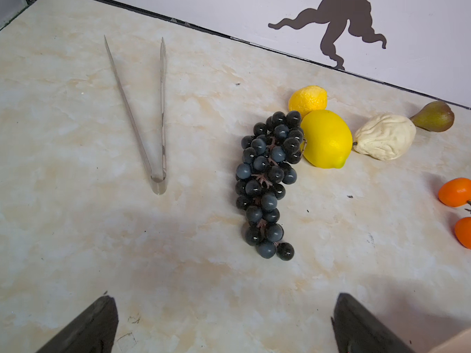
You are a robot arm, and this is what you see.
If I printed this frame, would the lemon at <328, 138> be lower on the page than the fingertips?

no

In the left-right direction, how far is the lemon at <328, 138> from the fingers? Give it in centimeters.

right by 13.5

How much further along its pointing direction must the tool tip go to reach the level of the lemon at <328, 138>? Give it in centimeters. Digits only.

21.9

